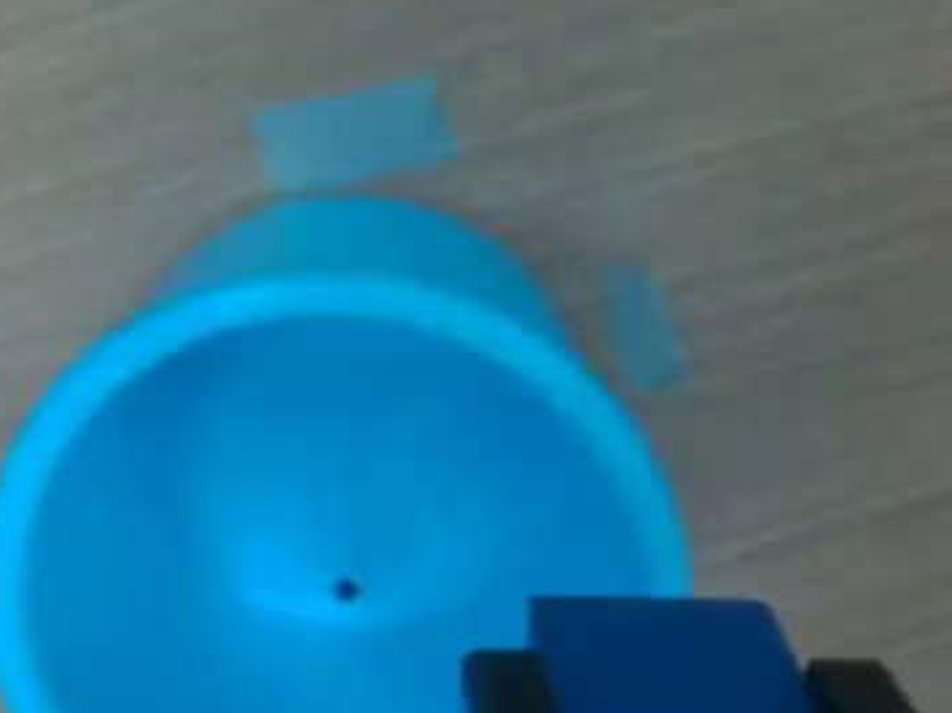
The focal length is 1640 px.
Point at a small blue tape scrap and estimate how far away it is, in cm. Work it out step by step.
Location: (324, 141)
Edges: (262, 154), (444, 118)
Size in pixels = √((444 - 262)² + (154 - 118)²) = 186 px
Physical size ≈ 3.3 cm
Depth = focal length × physical size / size in pixels = 1640 × 3.3 / 186 = 29.1 cm
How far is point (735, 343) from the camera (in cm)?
29.7
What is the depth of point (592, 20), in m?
0.28
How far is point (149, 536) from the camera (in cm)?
28.4
